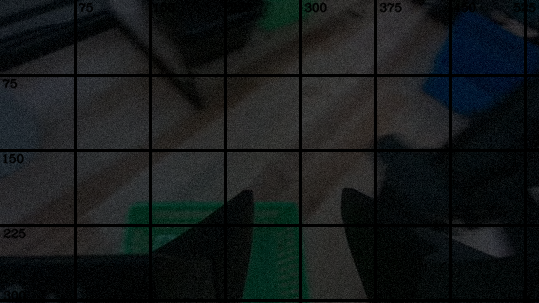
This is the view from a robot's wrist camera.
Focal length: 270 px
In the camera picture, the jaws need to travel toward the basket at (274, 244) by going down.
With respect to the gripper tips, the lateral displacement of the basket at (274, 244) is 0.9 cm left.
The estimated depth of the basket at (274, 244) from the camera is 29.7 cm.
